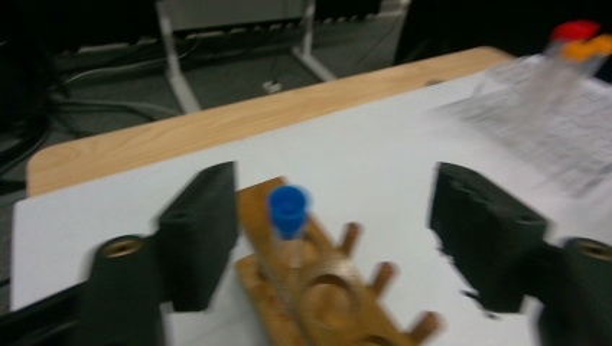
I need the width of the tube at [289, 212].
1.2 cm.
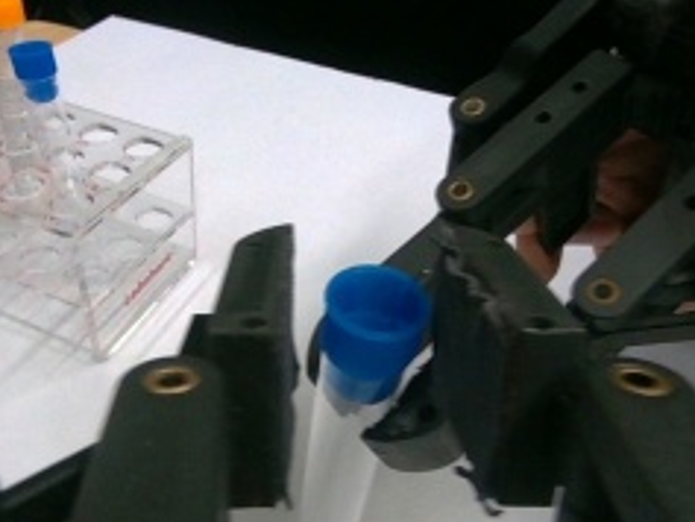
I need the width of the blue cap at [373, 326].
1.7 cm.
